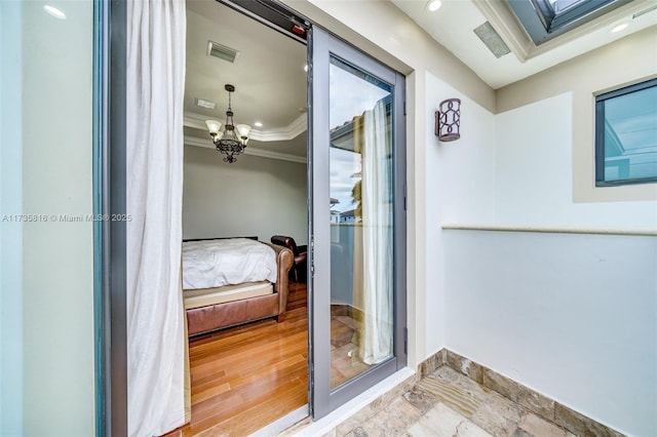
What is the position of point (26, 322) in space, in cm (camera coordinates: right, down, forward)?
(-86, 29, 63)

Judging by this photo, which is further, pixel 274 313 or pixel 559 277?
pixel 274 313

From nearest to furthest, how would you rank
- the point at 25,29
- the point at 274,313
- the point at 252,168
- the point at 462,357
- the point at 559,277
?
the point at 25,29, the point at 559,277, the point at 462,357, the point at 274,313, the point at 252,168

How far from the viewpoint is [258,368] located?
171 cm

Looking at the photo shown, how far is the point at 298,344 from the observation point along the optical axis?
2.06 meters

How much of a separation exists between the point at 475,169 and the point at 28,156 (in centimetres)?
273

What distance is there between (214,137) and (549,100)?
389cm

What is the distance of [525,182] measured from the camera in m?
2.26

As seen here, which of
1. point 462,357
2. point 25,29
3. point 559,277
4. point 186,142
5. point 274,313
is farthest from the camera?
point 186,142

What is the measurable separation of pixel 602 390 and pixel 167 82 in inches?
105

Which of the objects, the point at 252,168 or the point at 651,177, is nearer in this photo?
the point at 651,177

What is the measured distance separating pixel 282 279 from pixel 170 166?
1791mm

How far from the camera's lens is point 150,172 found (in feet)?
3.30

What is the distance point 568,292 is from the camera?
4.13 feet

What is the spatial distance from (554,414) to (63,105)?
2650mm

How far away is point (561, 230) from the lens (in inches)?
49.8

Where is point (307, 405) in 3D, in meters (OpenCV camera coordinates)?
(-0.12, 1.08, 1.29)

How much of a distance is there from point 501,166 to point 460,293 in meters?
1.55

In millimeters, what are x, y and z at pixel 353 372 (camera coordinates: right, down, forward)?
(158, 974, 1402)

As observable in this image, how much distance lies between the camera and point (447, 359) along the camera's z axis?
1.77 meters

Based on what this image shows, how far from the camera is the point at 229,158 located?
11.5 feet

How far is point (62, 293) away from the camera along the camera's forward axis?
68 centimetres

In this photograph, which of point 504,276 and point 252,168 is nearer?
point 504,276
